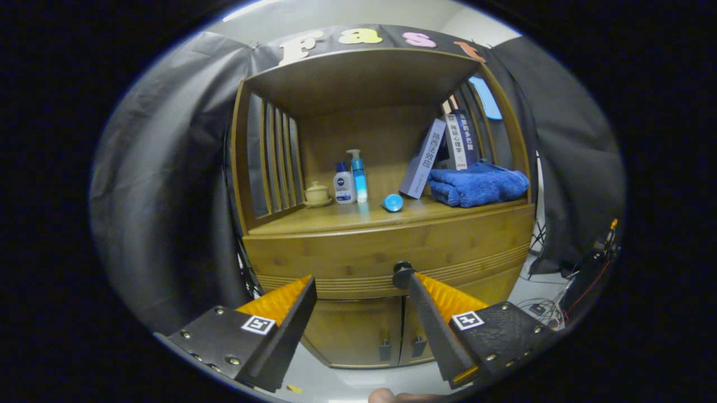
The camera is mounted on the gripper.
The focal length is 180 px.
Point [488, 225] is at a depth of 9.6 inches.
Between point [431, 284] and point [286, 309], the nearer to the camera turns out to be point [286, 309].
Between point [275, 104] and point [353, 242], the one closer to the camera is point [353, 242].
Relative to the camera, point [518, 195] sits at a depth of 9.3 inches.
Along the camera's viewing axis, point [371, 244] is 10.2 inches out.
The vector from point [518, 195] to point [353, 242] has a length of 11.9 inches.
